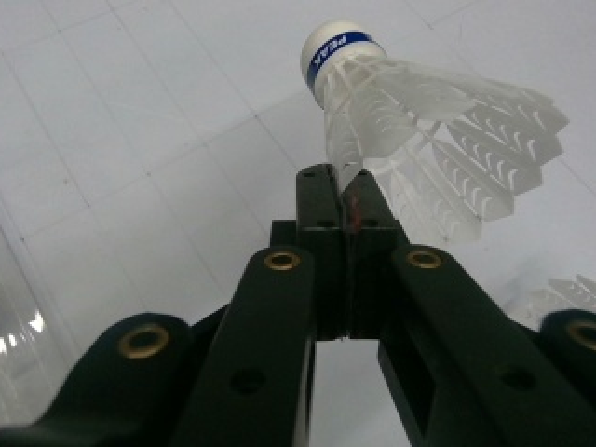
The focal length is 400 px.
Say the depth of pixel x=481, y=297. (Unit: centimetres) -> 6.8
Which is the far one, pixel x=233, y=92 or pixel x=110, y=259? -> pixel x=233, y=92
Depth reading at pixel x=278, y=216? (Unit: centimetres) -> 18.7
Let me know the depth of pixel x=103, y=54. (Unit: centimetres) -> 21.3
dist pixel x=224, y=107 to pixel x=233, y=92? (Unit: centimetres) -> 1.0
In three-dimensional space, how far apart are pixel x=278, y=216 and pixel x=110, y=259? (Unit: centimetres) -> 7.5
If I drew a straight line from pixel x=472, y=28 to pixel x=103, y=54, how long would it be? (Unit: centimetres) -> 20.9
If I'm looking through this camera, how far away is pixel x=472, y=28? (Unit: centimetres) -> 23.6
